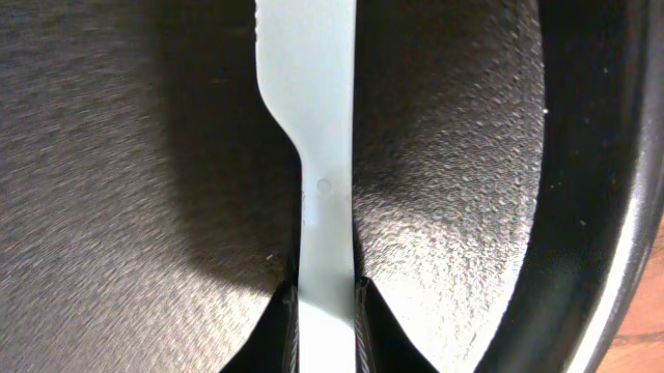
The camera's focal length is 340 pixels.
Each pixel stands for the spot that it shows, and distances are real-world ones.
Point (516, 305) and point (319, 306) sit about 6.1 centimeters from each other.
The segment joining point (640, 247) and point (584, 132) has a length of 3.9 centimeters.
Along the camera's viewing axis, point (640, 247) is 9.3 centimeters out.
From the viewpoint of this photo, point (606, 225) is 9.1 centimeters away.
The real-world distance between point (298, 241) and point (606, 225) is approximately 8.4 centimeters.
